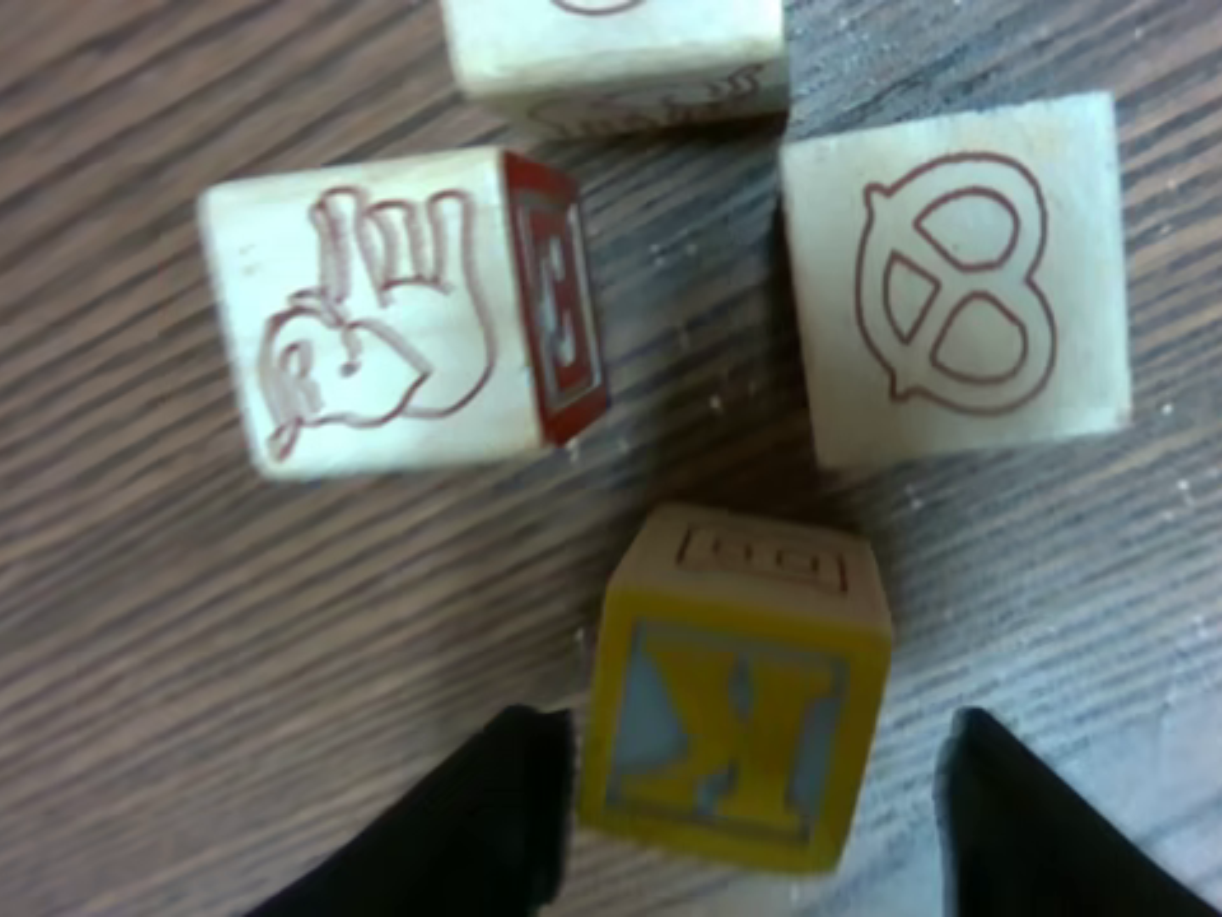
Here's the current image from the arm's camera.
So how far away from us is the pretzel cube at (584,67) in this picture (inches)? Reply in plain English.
In this image, the depth of the pretzel cube at (584,67) is roughly 2.9 inches.
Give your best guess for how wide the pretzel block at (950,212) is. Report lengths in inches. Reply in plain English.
Side to side, the width of the pretzel block at (950,212) is about 1.1 inches.
